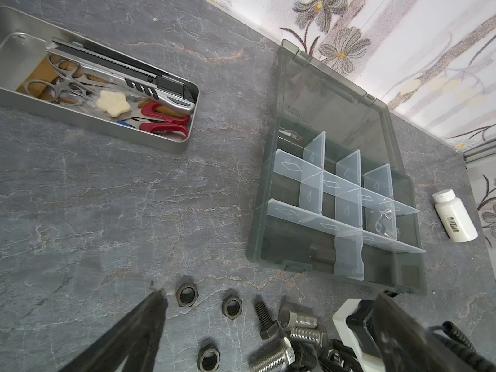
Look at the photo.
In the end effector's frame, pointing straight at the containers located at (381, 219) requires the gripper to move down.
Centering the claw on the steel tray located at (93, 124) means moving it 7 in left and 2 in up.
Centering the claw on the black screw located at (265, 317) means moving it 0 in left and 6 in down.
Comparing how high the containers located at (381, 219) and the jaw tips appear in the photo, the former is higher.
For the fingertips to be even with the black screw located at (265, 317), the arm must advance 3 in.
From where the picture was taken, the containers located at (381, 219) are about 14 in away.
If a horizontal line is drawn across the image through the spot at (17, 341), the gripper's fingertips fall above it.
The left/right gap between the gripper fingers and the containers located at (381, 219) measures 8 in right.
